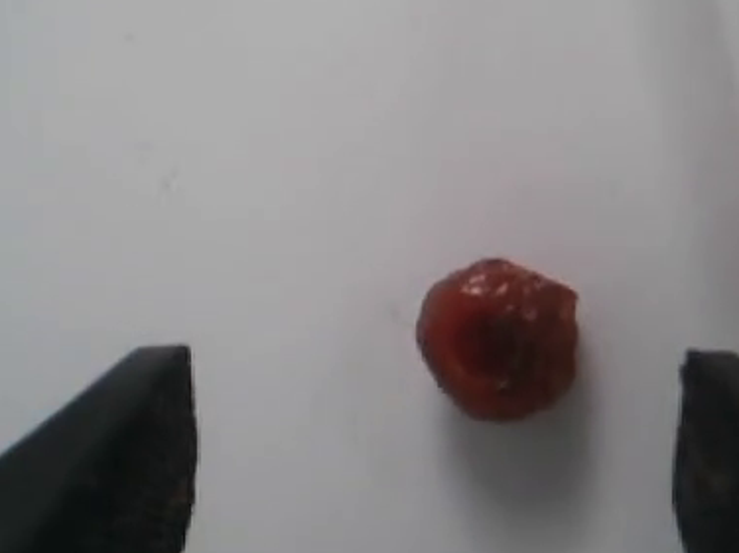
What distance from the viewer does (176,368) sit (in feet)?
0.369

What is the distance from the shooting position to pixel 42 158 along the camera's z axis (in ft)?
0.624

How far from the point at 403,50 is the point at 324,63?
0.049 feet

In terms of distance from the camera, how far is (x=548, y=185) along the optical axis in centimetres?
16.3

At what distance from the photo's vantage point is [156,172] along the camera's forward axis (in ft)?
0.602

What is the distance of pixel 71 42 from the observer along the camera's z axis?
188 mm

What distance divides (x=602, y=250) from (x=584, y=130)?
2.0 cm

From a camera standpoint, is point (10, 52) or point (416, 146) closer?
point (416, 146)

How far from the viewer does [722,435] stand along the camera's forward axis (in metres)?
0.104

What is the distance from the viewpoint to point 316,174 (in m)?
0.174

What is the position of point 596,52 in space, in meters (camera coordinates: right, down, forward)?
(0.038, -0.038, 0.159)

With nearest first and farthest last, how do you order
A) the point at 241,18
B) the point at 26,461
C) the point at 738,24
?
the point at 26,461 < the point at 738,24 < the point at 241,18

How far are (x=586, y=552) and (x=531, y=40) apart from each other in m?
0.086

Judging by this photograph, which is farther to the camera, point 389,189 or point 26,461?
point 389,189

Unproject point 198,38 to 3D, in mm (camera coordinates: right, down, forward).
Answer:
(-32, -44, 180)

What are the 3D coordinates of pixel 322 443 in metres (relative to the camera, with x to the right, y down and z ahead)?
(-0.008, 0.029, 0.176)

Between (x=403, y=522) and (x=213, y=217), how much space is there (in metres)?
0.063

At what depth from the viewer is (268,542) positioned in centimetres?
18.0

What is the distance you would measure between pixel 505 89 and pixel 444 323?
0.043m

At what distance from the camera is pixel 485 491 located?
0.169 m

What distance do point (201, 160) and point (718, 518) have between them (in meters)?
0.111

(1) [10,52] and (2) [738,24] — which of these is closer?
(2) [738,24]

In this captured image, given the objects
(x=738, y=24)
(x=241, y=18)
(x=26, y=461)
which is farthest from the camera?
(x=241, y=18)
